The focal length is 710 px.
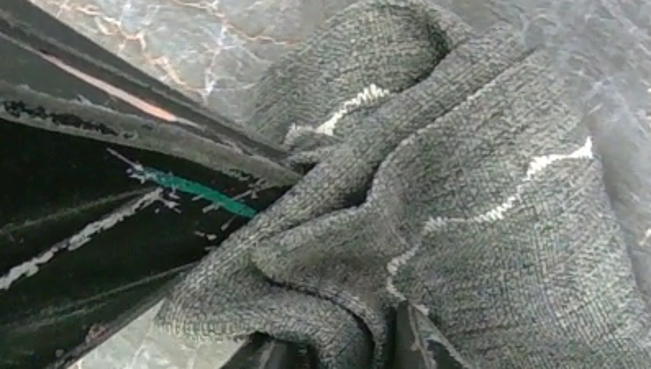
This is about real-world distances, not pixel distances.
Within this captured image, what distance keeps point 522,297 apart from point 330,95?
0.056m

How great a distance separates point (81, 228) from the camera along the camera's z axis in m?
0.108

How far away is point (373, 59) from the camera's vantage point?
142 mm

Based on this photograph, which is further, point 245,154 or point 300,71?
point 300,71

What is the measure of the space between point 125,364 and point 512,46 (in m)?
0.126

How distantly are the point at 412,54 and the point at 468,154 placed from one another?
0.023 metres

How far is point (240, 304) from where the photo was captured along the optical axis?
0.126 m

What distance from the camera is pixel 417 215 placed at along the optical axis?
0.457 feet

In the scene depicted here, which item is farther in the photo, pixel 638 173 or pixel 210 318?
pixel 638 173

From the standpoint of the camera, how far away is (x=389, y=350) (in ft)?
0.450

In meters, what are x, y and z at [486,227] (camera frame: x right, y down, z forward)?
(0.032, 0.009, 0.139)

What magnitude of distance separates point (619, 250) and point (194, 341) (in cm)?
10.5

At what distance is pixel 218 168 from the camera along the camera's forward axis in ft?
0.385

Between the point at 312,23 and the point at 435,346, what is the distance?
0.318 ft

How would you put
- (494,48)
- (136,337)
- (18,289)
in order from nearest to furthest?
(18,289), (494,48), (136,337)

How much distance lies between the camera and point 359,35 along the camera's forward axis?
0.470 ft

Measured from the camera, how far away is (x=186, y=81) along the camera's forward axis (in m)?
0.191

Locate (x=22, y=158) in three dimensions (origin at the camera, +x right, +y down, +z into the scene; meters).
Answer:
(-0.040, -0.003, 0.097)

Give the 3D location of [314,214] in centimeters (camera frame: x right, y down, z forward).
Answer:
(-0.2, 0.6, 13.0)

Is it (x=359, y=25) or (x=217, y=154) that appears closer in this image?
(x=217, y=154)

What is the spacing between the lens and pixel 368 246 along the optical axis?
0.133m

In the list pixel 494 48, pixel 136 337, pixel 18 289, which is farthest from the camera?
pixel 136 337

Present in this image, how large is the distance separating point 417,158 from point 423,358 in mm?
41
